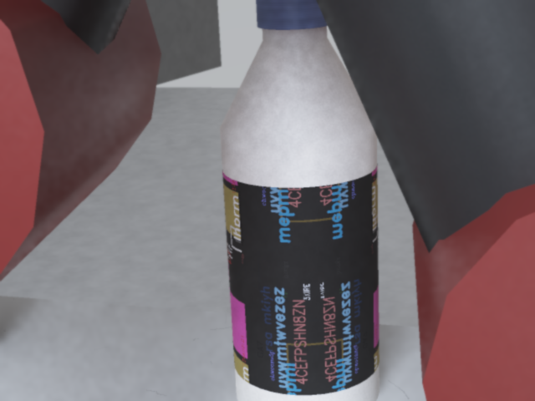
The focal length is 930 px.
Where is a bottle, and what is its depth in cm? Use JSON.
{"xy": [301, 218], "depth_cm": 36.3}
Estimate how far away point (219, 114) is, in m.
4.252
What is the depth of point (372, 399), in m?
0.405
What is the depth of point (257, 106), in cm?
36.2
